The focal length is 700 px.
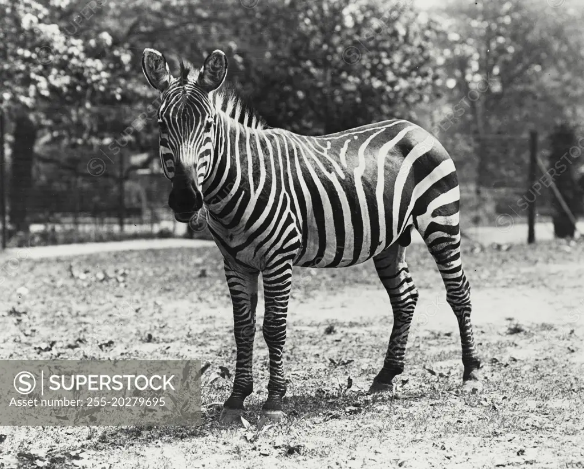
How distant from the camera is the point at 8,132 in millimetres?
17328

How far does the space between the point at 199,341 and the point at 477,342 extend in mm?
2971

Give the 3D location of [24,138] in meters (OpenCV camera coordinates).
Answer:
(-6.39, -2.29, 16.59)

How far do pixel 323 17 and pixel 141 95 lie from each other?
202 inches

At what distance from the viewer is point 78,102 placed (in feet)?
51.6

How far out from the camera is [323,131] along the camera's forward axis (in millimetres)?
14852

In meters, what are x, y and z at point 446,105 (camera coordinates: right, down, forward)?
(10.46, -8.74, 47.12)

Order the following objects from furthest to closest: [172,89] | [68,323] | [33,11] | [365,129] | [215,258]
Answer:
[215,258] > [33,11] > [68,323] > [365,129] > [172,89]

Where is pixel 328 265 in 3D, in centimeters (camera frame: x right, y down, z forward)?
(28, 24, 542)

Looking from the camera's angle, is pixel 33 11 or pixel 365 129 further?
pixel 33 11

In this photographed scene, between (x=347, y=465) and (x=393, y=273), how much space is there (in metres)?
2.26

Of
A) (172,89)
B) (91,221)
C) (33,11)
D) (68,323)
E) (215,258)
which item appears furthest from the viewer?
(91,221)

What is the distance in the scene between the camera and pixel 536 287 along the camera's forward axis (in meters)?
10.4

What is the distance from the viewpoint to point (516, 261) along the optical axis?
13.2 m

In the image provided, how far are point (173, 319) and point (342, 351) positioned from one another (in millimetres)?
2474

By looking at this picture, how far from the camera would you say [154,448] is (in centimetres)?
435

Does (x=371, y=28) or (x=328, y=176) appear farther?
(x=371, y=28)

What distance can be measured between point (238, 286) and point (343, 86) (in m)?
9.80

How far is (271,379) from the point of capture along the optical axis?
488cm

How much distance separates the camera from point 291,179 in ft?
16.5

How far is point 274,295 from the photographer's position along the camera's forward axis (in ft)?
15.9

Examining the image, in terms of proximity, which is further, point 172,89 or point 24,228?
point 24,228

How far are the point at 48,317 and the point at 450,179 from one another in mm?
5363
